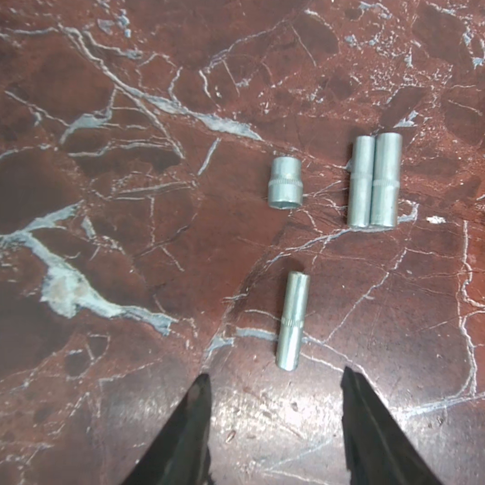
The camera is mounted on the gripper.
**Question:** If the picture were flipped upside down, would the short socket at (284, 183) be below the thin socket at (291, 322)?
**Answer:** yes

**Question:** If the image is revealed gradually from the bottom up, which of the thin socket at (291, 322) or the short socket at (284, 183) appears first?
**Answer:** the thin socket

